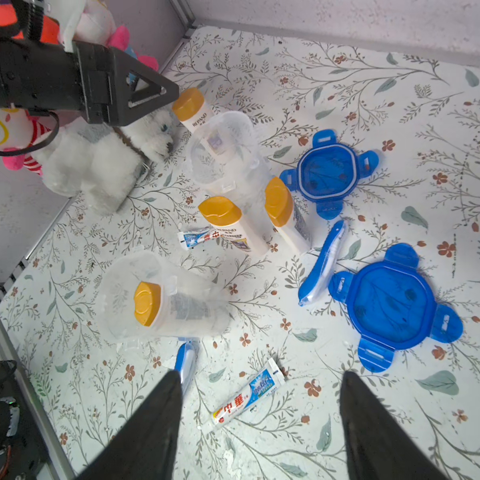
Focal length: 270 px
Operator: Does the white bottle seen at 283,212 lie on the left-hand or right-hand side of the gripper?
(A) right
(B) left
Robot: (A)
Operator: Give me the fingertip distance to the toothpaste tube seen at 270,379.
(A) 23.5 cm
(B) 4.9 cm
(C) 10.8 cm
(D) 51.4 cm
Robot: (A)
Operator: How far left or right of the fingertips is the orange-yellow cap seen at 148,291?
(A) 10.4 cm right
(B) 10.4 cm left
Robot: (B)
Operator: Is the blue four-tab lid seen at 396,312 positioned to the left or right of the gripper in this frame?
(A) right
(B) left
Robot: (A)
